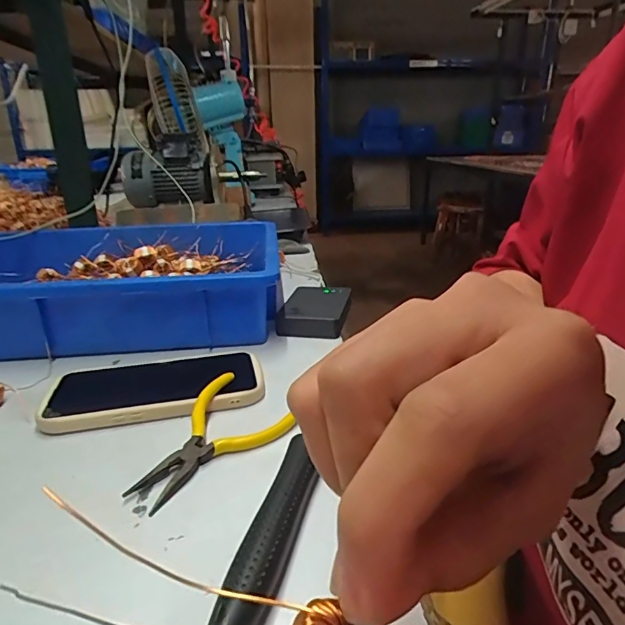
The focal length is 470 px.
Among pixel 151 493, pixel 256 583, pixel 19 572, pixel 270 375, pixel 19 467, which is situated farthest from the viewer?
pixel 270 375

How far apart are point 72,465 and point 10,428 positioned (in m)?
0.076

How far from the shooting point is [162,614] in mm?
209

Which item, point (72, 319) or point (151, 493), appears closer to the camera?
point (151, 493)

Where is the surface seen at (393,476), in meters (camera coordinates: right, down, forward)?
(0.015, 0.031, 0.087)

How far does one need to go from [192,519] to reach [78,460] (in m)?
0.102

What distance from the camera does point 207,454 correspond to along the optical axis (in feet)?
0.983

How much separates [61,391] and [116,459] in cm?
10.6

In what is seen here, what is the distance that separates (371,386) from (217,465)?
22.7 centimetres

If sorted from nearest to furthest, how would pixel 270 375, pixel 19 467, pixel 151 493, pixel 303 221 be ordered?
pixel 151 493
pixel 19 467
pixel 270 375
pixel 303 221

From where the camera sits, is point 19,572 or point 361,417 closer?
point 361,417

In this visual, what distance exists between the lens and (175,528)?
25.4cm

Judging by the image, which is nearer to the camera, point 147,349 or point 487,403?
point 487,403

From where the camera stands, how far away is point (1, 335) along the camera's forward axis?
42.5cm

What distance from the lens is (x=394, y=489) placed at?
86 mm

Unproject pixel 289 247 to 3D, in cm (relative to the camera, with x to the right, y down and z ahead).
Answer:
(-3.9, -11.1, 80.4)

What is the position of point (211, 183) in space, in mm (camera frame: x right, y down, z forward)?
(-190, -243, 879)

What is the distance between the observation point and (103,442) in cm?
32.7

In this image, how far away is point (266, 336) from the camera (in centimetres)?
46.8

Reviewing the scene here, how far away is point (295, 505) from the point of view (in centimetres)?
24.4

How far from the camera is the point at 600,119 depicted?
21.4 cm

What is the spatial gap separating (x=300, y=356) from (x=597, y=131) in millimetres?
303

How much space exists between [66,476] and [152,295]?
0.572 feet
